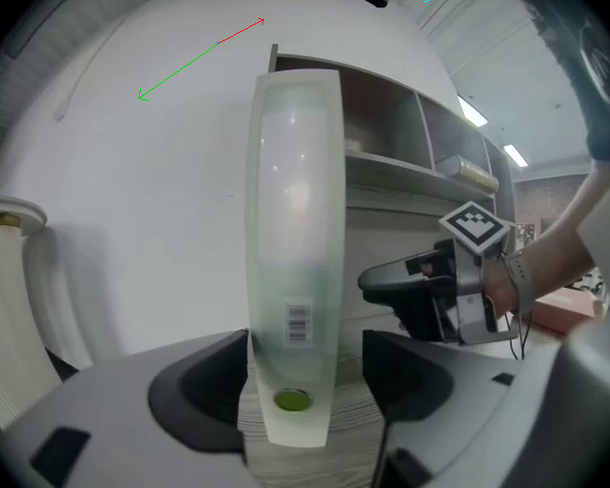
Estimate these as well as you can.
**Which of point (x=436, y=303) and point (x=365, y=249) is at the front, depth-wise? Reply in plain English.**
point (x=436, y=303)

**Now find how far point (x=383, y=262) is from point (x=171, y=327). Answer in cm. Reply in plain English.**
Somewhere around 56.8 cm.

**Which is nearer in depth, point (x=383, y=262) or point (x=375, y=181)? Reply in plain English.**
Point (x=375, y=181), by the look of it.

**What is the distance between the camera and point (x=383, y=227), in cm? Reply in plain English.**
Looks like 38.8 cm.

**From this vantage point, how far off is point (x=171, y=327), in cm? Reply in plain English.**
Looks like 31.2 cm.

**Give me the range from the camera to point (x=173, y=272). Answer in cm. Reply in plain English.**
31.1 cm, roughly.

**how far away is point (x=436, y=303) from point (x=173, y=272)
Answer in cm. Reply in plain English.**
I'd say 47.2 cm.

